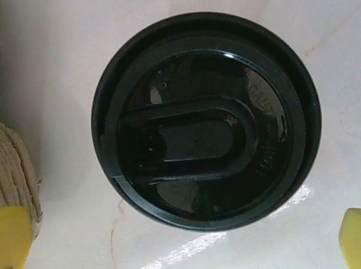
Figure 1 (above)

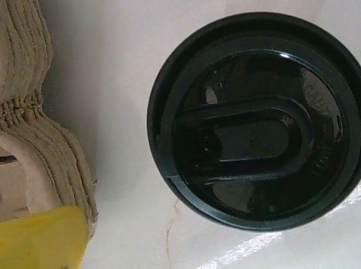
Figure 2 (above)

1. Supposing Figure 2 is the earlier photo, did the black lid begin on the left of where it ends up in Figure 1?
no
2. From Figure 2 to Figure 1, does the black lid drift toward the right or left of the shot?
left
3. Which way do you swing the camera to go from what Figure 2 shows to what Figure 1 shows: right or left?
right
